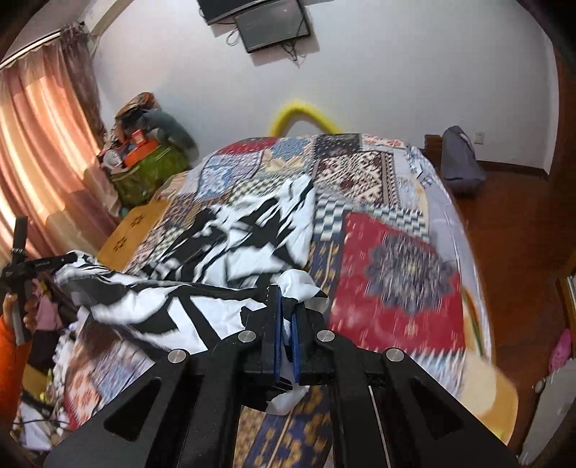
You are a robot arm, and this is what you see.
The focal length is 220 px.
the spot at pixel (317, 106) observed depth: 1.199 meters.
greater camera distance (the spot at pixel (129, 110), the spot at pixel (361, 234)): The spot at pixel (129, 110).
the spot at pixel (220, 368) depth (from camera): 0.061 meters.
camera depth of the spot at pixel (124, 78): 1.176 meters.
